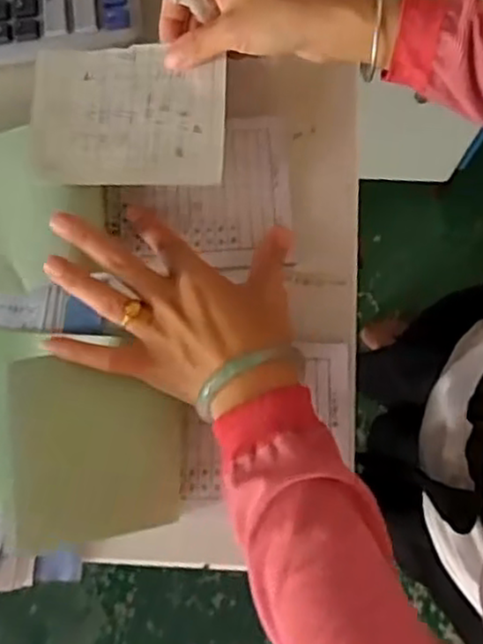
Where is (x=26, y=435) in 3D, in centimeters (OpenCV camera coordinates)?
(-11.9, 6.0, 40.9)

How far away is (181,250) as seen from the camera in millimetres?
446

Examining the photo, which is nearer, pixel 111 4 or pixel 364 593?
pixel 364 593

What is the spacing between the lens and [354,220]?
0.49 m

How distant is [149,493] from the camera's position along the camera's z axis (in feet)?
1.37

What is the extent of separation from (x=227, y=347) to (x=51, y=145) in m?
0.18

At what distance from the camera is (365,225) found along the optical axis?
52.64 inches

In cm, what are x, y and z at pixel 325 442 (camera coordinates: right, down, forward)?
(4.4, 6.1, 37.8)

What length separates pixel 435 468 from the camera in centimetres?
46.4

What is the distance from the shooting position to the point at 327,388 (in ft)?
1.49

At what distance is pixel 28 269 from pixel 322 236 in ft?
0.64

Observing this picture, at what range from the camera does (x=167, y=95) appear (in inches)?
17.54

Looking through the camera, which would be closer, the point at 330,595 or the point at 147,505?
the point at 330,595

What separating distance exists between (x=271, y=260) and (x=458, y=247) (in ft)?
3.43

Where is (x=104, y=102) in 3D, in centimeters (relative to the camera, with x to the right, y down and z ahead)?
(-9.1, -14.5, 45.2)

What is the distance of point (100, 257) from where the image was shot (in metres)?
0.42

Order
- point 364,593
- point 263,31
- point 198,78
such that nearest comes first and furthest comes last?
point 364,593 < point 263,31 < point 198,78

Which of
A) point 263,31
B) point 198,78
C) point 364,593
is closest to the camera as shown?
point 364,593

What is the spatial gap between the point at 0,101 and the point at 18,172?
2.88 inches

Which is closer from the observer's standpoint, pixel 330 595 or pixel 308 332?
pixel 330 595

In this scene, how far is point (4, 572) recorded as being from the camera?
0.46 metres

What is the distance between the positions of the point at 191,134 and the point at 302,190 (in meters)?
0.09

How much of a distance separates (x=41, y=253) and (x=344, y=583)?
26.1 centimetres
